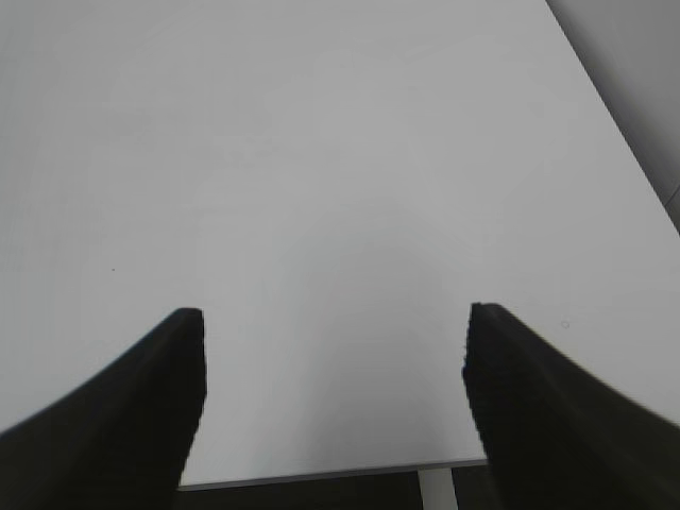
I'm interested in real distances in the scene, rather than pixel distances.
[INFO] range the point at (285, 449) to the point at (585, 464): 287 mm
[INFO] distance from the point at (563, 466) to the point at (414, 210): 368 mm
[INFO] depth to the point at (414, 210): 438 mm
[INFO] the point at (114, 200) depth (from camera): 443 mm
